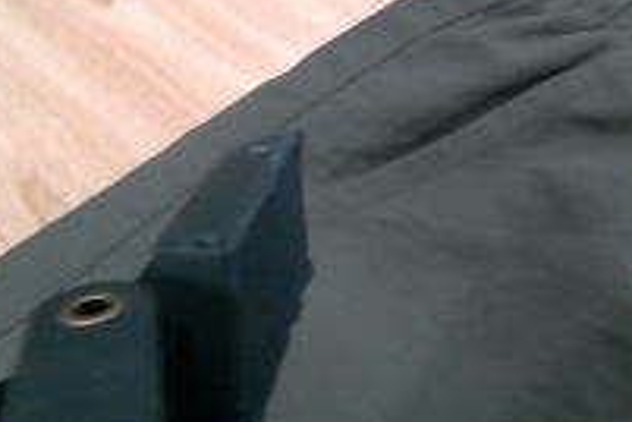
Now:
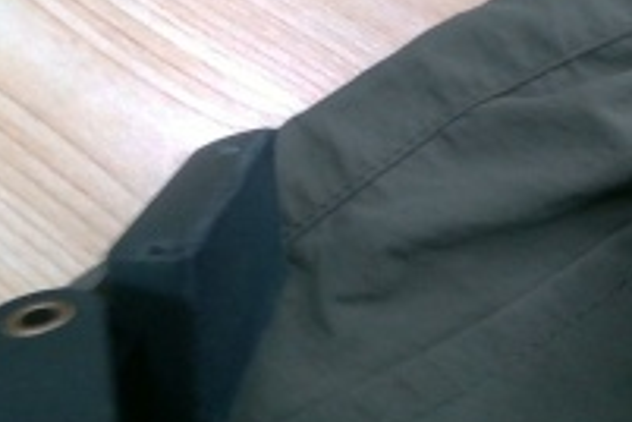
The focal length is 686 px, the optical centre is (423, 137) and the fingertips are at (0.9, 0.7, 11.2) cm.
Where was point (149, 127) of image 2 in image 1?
[224, 79]
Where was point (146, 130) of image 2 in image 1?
[222, 80]
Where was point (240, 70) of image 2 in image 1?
[280, 46]
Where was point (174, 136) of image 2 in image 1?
[238, 84]
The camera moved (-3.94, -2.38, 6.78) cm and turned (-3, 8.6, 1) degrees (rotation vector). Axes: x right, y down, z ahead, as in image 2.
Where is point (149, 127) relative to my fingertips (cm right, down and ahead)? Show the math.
Match in image 1: (224, 79)
Lens distortion: small
Without the rotation = (224, 79) rotated by (3, -8.6, -1) degrees = (103, 43)
Parallax in y = 43 - 127 = -84 px
Pixels from centre = 43 - 137 = -94 px
Depth = (focal length · move down - pixels from centre · move ahead) / parallax = (686 · (-2.38) - (-94) · 6.78) / (-84) = (-1632.68 - (-637.32)) / (-84) = -995.36 / (-84) = 11.8 cm
Right of the camera = (x - centre x) · depth / focal length = (149 - 423) · 11.8 / 686 = -4.7 cm
Down from the camera = (y - centre y) · depth / focal length = (127 - 137) · 11.8 / 686 = -0.2 cm
Offset = (right, down, depth) - fingertips = (-4.7, -0.2, 11.8) - (0.9, 0.7, 11.2) = (-5.6, -0.9, 0.6) cm
Between the fingers? no
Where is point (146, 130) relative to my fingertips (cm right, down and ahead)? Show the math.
Match in image 1: (222, 80)
Lens distortion: small
Without the rotation = (222, 80) rotated by (3, -8.6, -1) degrees = (101, 44)
Parallax in y = 44 - 130 = -86 px
Pixels from centre = 44 - 137 = -93 px
Depth = (focal length · move down - pixels from centre · move ahead) / parallax = (686 · (-2.38) - (-93) · 6.78) / (-86) = (-1632.68 - (-630.54)) / (-86) = -1002.14 / (-86) = 11.7 cm
Right of the camera = (x - centre x) · depth / focal length = (146 - 423) · 11.7 / 686 = -4.7 cm
Down from the camera = (y - centre y) · depth / focal length = (130 - 137) · 11.7 / 686 = -0.1 cm
Offset = (right, down, depth) - fingertips = (-4.7, -0.1, 11.7) - (0.9, 0.7, 11.2) = (-5.6, -0.8, 0.5) cm
Between the fingers? no
